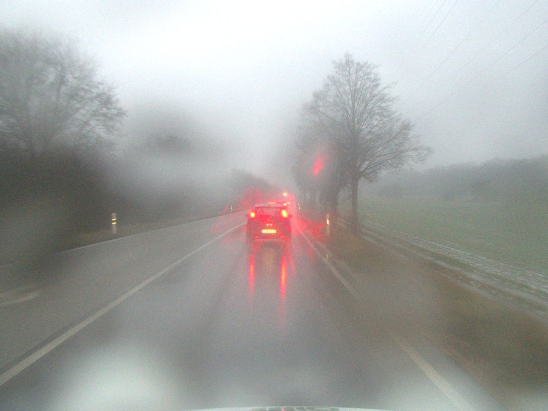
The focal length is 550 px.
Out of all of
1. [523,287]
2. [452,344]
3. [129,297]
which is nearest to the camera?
[452,344]

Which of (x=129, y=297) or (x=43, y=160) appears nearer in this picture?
(x=129, y=297)

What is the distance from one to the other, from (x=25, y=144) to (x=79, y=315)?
2489 centimetres

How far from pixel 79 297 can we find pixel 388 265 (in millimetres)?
7235

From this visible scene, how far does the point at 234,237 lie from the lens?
1907cm

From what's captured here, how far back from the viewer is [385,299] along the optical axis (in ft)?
29.9

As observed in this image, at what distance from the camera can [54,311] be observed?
7550 millimetres

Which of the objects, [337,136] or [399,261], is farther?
[337,136]

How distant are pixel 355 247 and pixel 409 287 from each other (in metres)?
8.18

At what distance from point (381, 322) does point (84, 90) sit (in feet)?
106

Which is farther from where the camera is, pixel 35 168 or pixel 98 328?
pixel 35 168

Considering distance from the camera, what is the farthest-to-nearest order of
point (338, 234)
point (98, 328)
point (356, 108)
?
point (356, 108), point (338, 234), point (98, 328)

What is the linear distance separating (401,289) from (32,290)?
637 centimetres

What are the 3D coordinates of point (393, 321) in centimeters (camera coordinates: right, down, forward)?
(153, 142, 711)

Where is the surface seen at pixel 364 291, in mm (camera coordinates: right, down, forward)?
(1557, 1415, 9539)

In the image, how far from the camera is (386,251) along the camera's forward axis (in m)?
16.2

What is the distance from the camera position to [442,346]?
6389 mm

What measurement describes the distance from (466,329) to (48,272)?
837 centimetres

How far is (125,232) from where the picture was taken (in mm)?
23566

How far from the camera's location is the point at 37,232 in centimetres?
2422

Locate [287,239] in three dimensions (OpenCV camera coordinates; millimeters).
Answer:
(460, 1108, 19083)

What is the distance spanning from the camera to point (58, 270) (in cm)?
1173

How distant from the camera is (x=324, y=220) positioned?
23875 millimetres
